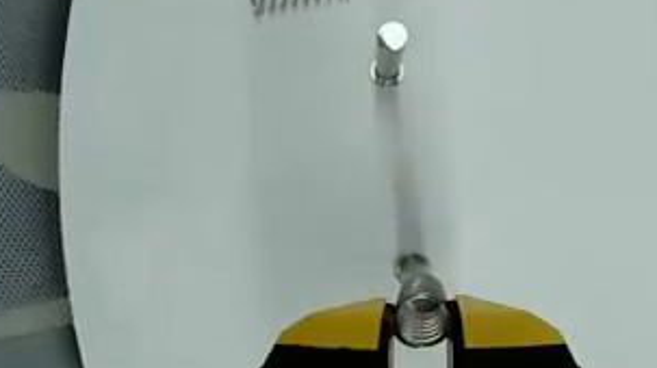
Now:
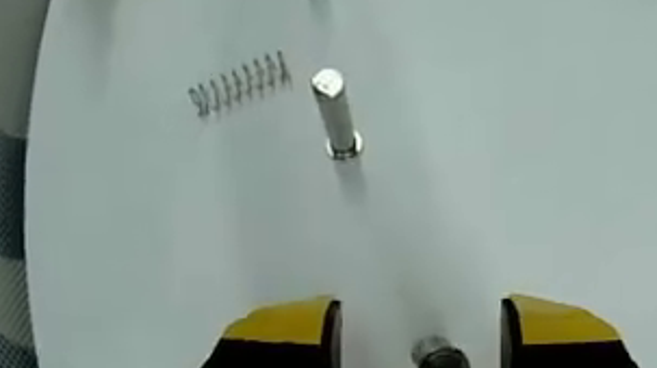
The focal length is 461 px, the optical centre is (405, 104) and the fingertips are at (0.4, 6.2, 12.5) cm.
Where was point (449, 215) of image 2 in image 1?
[462, 161]
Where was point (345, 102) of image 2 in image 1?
[402, 53]
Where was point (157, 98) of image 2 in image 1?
out of view
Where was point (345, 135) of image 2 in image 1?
[391, 65]
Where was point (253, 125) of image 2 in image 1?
[303, 32]
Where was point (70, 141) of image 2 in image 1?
[116, 11]
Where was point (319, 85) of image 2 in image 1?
[384, 37]
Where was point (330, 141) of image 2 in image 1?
[376, 66]
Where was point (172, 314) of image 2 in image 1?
[196, 204]
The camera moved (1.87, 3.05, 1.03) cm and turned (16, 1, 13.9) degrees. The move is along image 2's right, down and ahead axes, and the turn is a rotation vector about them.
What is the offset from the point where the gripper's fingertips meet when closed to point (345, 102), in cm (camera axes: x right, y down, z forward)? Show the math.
Match in image 1: (402, 53)
Lens distortion: small
Without the rotation = (402, 53) rotated by (-16, -1, -13.9) degrees = (397, 185)
Disparity in y = 185 − 102 = 83 px
Pixels from centre = 185 − 104 = 81 px
Depth = (focal length × move down − pixels from centre × move ahead) / disparity = (461 × 3.05 − 81 × 1.03) / 83 = (1406.05 − 83.43) / 83 = 1322.62 / 83 = 15.9 cm
Right of the camera = (x − centre x) × depth / focal length = (345 − 405) × 15.9 / 461 = -2.1 cm
Down from the camera = (y − centre y) × depth / focal length = (102 − 104) × 15.9 / 461 = -0.1 cm
From the fingertips = (right, down, depth) − fingertips = (-2.1, -0.1, 15.9) − (0.4, 6.2, 12.5) = (-2.5, -6.3, 3.4) cm
Between the fingers? no
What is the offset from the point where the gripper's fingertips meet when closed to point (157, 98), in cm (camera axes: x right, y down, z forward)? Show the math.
Match in image 1: out of view, so can't triangulate
Depth ≈ 22.1 cm
Right of the camera ≈ -13.2 cm
Down from the camera ≈ -0.3 cm
From the fingertips = (right, down, depth) − fingertips = (-13.2, -0.3, 22.1) − (0.4, 6.2, 12.5) = (-13.6, -6.5, 9.6) cm
Between the fingers? no
